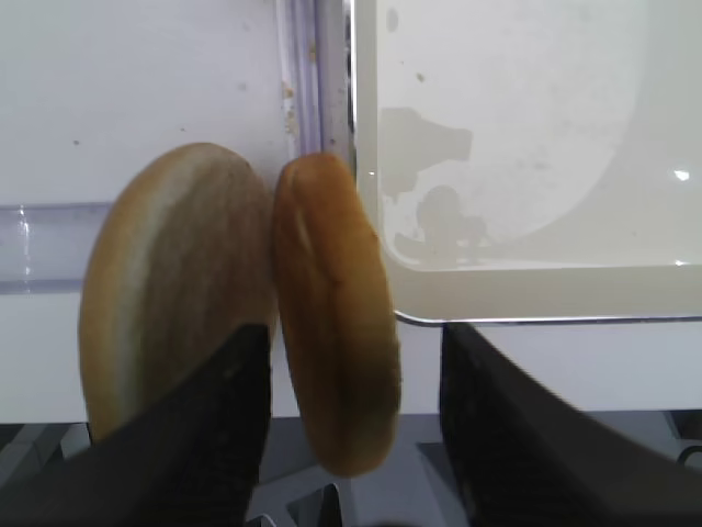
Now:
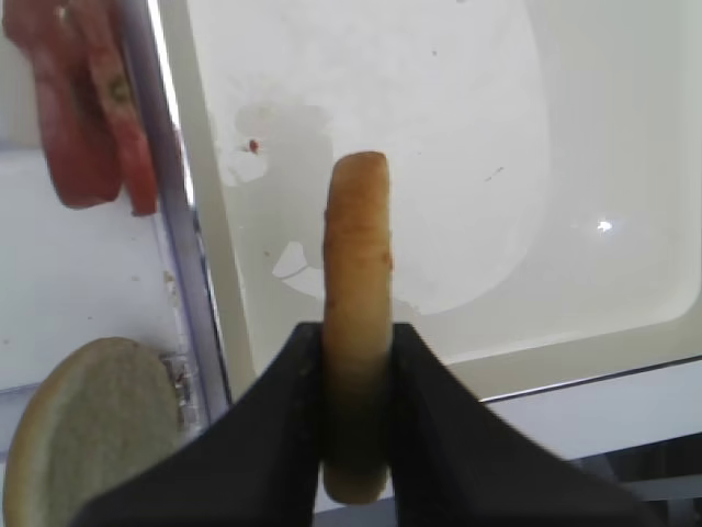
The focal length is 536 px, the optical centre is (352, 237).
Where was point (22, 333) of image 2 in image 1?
[99, 135]
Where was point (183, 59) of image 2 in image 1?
out of view
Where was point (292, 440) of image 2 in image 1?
on the gripper
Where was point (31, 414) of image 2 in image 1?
[123, 211]
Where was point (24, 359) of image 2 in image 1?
[99, 170]
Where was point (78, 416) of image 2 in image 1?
[183, 229]
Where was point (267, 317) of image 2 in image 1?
[402, 167]
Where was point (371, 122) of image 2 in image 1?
out of view
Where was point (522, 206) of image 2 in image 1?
out of view
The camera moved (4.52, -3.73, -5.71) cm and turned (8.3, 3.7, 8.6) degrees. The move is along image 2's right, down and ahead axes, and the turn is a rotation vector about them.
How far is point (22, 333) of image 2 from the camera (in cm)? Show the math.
Match in image 1: (99, 135)
Lens distortion: small
Corrected for the turn = (99, 135) rotated by (-8.3, -3.7, -8.6) degrees = (52, 254)
Parallax in y = 254 - 333 = -79 px
Pixels from centre = 254 - 237 = 17 px
Depth = (focal length * move down - pixels from centre * move ahead) / parallax = (536 * (-3.73) - 17 * (-5.71)) / (-79) = (-1999.28 - (-97.07)) / (-79) = -1902.21 / (-79) = 24.1 cm
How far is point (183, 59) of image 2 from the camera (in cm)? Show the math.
Match in image 1: out of view, so can't triangulate
Depth by eye ~ 22.8 cm
